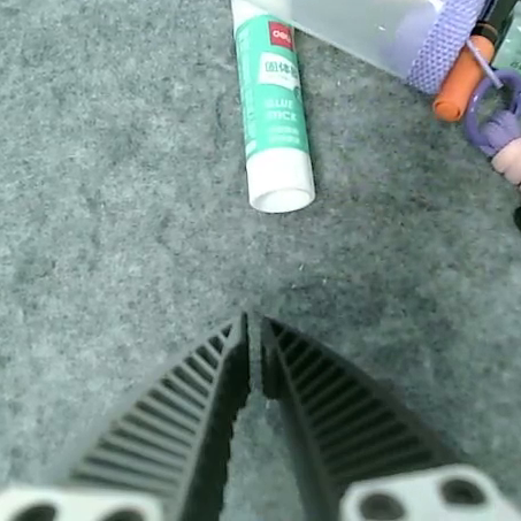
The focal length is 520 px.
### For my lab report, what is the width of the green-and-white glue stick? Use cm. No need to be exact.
2 cm

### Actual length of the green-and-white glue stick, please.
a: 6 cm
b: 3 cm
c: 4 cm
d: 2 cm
a

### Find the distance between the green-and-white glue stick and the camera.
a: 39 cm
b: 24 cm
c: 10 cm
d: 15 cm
d

